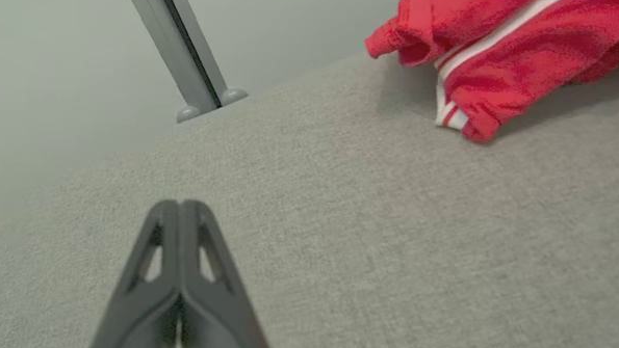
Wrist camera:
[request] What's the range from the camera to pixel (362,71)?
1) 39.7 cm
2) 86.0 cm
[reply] 1
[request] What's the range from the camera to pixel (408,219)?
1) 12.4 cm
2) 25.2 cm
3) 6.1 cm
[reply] 2
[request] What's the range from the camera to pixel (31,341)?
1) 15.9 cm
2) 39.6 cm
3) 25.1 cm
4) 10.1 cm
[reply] 3
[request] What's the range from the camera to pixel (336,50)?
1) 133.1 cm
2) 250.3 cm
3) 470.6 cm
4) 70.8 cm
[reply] 4
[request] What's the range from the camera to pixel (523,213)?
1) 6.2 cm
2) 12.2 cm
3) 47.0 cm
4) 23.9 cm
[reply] 4
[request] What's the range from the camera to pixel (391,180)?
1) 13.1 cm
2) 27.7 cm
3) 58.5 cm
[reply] 2
